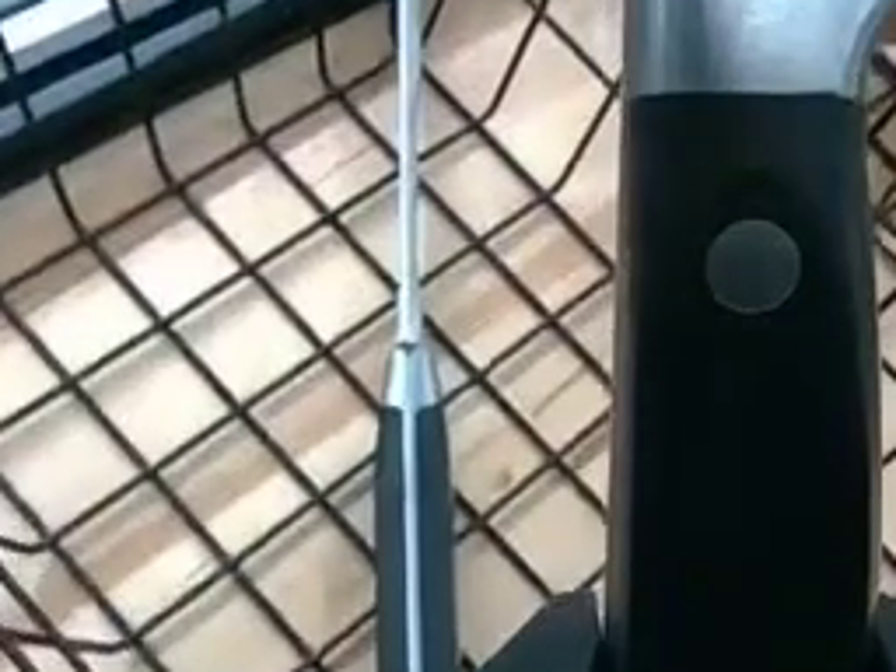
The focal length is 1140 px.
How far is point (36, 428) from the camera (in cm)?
25.5
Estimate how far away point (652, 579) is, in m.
0.081
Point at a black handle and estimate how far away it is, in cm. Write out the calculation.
Pixel: (736, 621)
Edge pixels: (610, 589), (873, 589)
Apparent size = 873 - 610 = 263 px
Real size ≈ 1.9 cm
Distance from the camera = focal length · real size / apparent size = 1140 · 1.9 / 263 = 8.2 cm
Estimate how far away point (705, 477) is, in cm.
7.9
